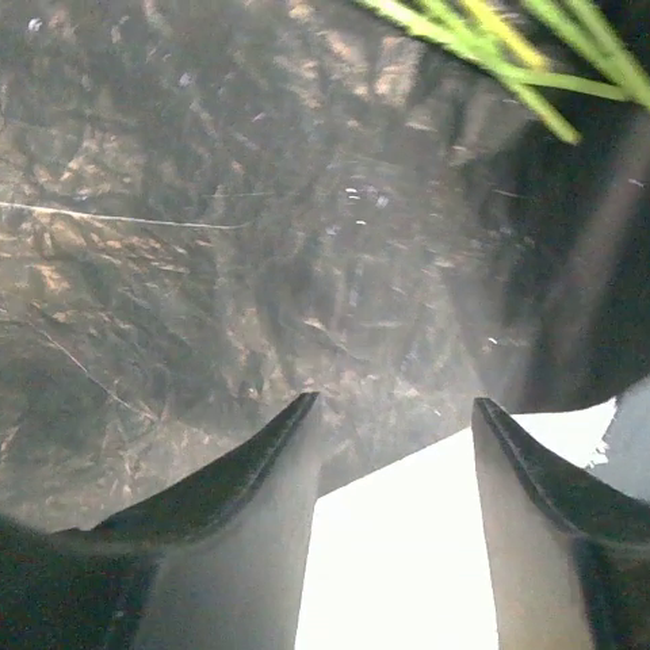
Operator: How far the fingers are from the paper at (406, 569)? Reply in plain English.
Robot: The gap is 21.2 cm.
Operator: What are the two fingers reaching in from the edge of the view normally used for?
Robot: Gripping and picking up objects
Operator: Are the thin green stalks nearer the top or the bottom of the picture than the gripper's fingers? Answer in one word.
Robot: Top
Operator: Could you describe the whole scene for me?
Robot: Two dark gripper fingers reach in from the bottom of the view over a dark, shiny, wrinkled surface that looks like plastic. A bright white area shows between and beside the fingers. Some thin green and yellowish stalks lie in the upper right corner.
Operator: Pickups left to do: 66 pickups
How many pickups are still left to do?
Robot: There are 66 pickups left to do.
